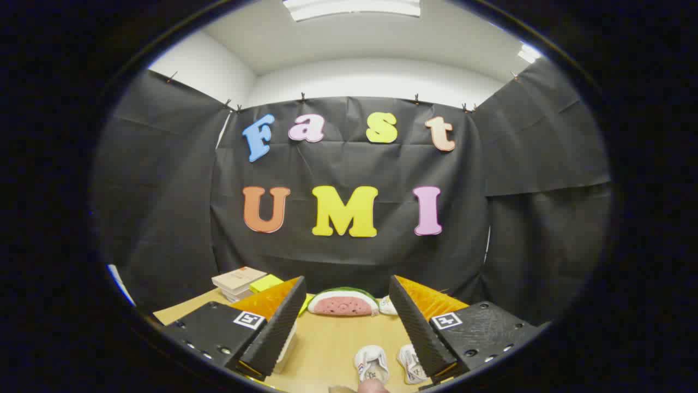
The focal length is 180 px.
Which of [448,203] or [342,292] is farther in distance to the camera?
[448,203]

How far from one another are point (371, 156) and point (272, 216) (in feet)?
2.316

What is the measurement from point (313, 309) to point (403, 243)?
0.598 metres

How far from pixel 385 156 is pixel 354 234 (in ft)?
1.756

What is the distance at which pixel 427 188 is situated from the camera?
94.8cm

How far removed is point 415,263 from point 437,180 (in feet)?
1.852

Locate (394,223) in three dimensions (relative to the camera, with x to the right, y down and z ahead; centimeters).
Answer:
(21.8, 14.8, 92.8)

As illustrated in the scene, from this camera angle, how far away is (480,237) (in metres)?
0.877

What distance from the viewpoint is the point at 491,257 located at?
0.774 metres

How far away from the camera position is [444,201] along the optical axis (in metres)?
0.929

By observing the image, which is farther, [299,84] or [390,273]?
[299,84]

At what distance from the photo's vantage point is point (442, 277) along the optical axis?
86.8 cm

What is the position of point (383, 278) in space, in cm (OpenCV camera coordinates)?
(16.4, 50.0, 87.7)

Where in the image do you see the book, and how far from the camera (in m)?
(238,279), 0.605 m

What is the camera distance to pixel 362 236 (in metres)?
0.925

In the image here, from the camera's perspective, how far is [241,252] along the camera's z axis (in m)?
0.893

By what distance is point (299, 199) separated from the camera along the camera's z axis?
975mm

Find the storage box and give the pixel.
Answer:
(284, 344)

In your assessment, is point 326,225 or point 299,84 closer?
point 326,225
